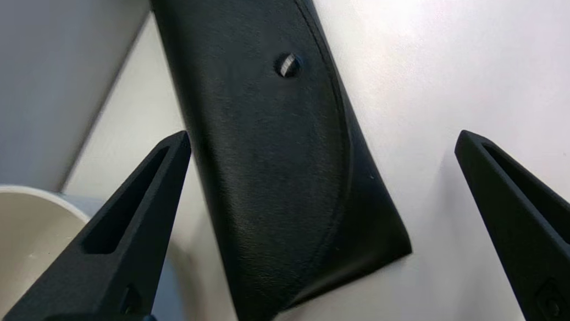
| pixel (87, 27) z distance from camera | 17 centimetres |
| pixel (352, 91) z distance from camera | 16 centimetres |
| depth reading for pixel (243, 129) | 14 centimetres |
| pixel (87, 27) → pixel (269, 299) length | 15 centimetres |
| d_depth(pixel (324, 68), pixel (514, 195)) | 5 centimetres |
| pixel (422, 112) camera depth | 16 centimetres |
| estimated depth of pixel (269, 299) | 13 centimetres |
